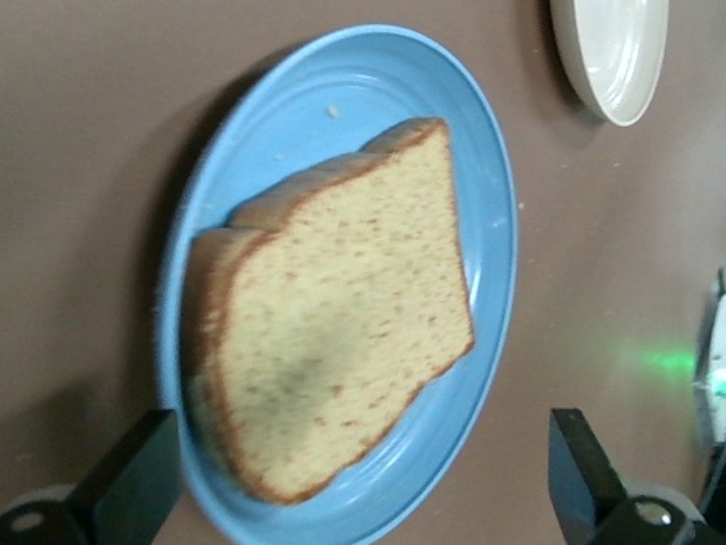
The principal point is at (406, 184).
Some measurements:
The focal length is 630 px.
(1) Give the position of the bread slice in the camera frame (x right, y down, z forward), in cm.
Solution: (-2.8, 4.2, 22.2)
